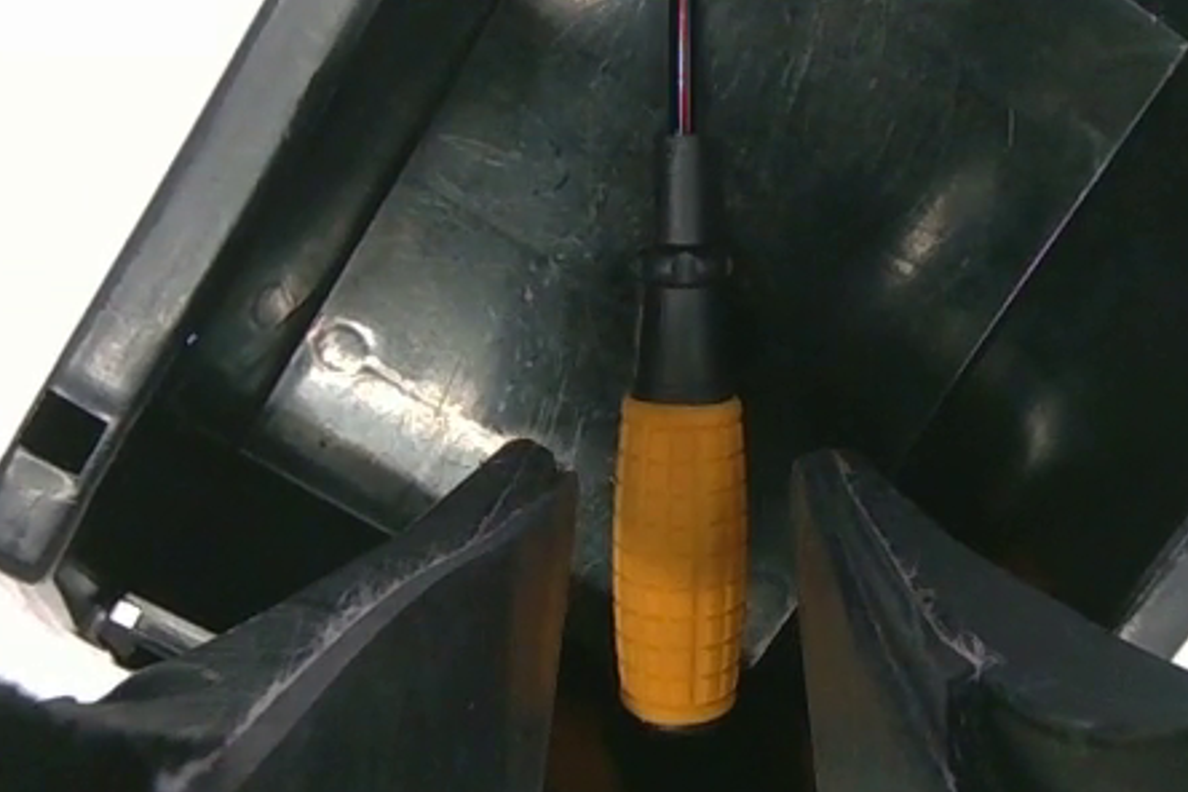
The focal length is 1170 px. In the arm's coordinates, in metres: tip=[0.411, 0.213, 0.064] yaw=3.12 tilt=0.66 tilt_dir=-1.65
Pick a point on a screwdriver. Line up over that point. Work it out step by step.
Screwdriver: at (680, 458)
Going straight down, the gripper lands at: (673, 428)
Offset right in the picture ≈ 0.001 m
Offset up in the picture ≈ -0.004 m
Picture right, in the arm's axes = (cos(yaw), sin(yaw)) = (cos(3.12), sin(3.12)) = (-1.000, 0.022)
Picture up, in the arm's axes = (-sin(yaw), cos(yaw)) = (-0.022, -1.000)
Move = offset right · picture right + offset up · picture up = 0.001 · (-1.000, 0.022) + (-0.004) · (-0.022, -1.000) = (-0.001, 0.004) m
Target = tip + move = (0.411, 0.213) + (-0.001, 0.004) = (0.410, 0.217) m
Distance to move = √((-0.001)² + 0.004²) = 0.004 m
Lined up before the move (within 0.02 m)? 0.004 < 0.02, so yes
